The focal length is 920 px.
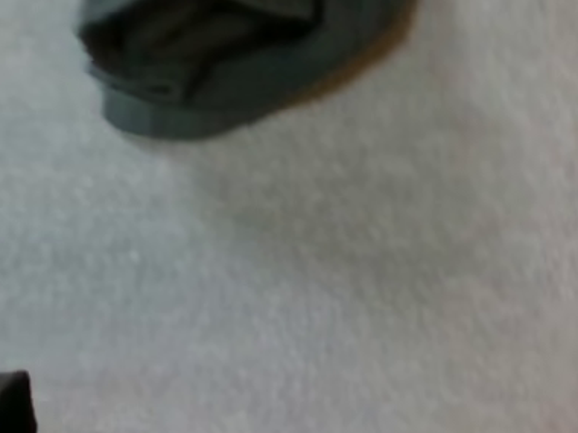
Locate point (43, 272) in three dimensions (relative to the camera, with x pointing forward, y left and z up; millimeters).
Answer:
(473, 126, -29)

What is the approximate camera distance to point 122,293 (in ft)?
1.52

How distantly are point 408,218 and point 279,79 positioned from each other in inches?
4.09

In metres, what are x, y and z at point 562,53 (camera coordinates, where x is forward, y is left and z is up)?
(0.511, -0.149, 0.089)

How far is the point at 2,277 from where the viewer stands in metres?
0.47

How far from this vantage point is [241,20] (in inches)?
19.02

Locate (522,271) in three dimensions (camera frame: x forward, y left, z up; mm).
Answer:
(457, -113, -27)

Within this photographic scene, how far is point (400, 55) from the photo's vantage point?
1.698 ft

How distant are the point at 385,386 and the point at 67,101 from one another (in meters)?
0.24

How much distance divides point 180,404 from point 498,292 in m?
0.16

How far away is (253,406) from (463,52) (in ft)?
0.75

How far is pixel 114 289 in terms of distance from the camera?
466 millimetres

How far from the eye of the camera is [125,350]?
45.1 cm

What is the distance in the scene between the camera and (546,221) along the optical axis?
0.47m

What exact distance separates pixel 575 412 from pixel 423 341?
0.240 ft

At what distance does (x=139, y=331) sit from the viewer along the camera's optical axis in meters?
0.46

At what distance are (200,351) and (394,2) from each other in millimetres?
214

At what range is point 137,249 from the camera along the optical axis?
475mm
